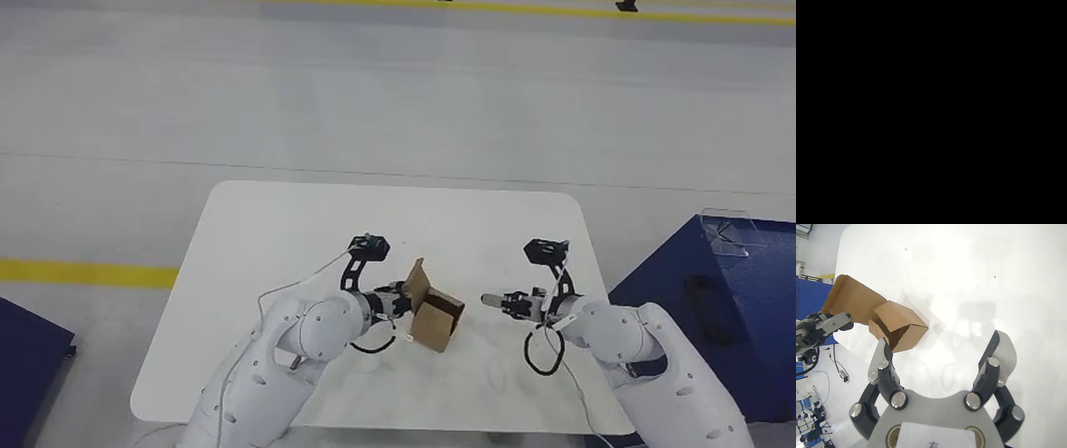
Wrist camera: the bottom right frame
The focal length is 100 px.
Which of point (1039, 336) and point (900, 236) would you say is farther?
point (900, 236)

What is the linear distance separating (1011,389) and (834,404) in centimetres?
410.7

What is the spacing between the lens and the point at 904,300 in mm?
297

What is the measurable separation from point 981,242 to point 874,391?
0.296 metres

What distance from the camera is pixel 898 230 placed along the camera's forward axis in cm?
29.5

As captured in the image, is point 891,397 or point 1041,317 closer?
point 891,397

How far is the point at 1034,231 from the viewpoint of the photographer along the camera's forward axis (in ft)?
0.529

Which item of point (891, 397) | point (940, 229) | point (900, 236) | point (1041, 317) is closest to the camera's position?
point (891, 397)

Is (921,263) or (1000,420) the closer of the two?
(1000,420)

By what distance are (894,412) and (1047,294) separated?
261 millimetres

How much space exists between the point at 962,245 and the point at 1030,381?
30.7 centimetres

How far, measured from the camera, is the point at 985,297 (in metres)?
0.205

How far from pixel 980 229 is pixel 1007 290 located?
0.143m

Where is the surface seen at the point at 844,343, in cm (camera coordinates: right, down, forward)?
(-45.5, 6.9, 47.0)

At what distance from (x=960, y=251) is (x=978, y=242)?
38 millimetres

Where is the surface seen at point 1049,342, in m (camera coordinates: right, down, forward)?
(0.194, 0.022, 0.164)

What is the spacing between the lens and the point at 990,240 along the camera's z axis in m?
0.194

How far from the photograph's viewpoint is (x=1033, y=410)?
0.576ft

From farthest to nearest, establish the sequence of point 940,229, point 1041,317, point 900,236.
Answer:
point 900,236
point 940,229
point 1041,317

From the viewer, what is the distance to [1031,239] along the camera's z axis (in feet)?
0.540

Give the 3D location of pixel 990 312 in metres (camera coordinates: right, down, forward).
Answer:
(0.110, -0.035, 0.202)

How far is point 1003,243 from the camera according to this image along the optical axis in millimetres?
185

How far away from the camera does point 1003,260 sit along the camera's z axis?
0.188 m
